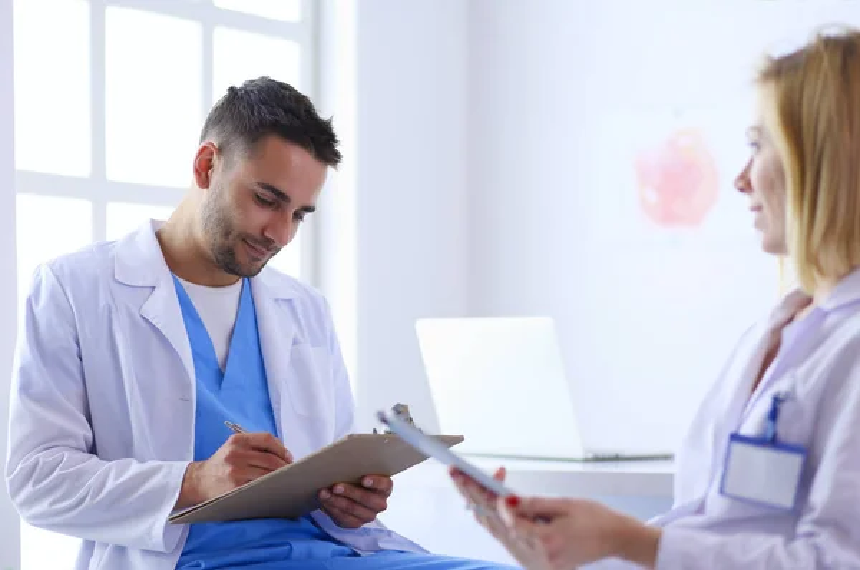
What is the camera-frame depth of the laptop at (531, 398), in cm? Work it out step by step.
Edge pixels: (416, 321), (669, 456)
True span across the view ≈ 40.6 cm
Span in the image = √((669 - 416)² + (456 - 321)²) = 287 px
Focal length ≈ 1790 px
Distance = focal length × true span / span in the image = 1790 × 40.6 / 287 = 253.2 cm
